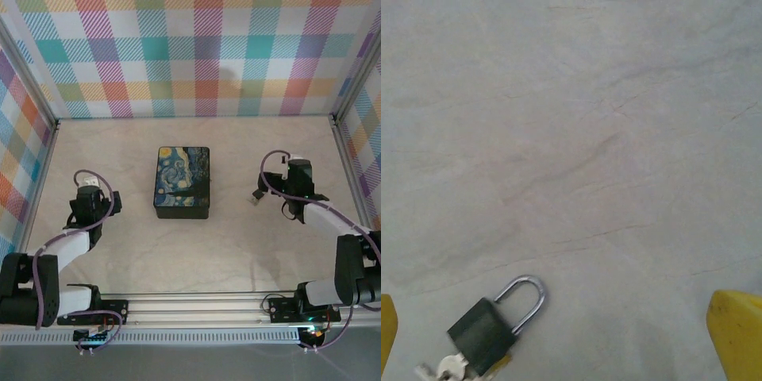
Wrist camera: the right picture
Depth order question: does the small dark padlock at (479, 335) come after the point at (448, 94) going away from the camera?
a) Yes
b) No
b

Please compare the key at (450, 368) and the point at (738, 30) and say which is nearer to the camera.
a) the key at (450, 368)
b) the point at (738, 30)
a

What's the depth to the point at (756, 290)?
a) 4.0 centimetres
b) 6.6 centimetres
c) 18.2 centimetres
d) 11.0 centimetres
c

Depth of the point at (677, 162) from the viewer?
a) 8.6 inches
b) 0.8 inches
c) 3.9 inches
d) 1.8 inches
a

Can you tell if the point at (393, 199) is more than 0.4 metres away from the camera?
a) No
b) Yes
a

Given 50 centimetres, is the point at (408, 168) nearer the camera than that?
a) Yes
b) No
a

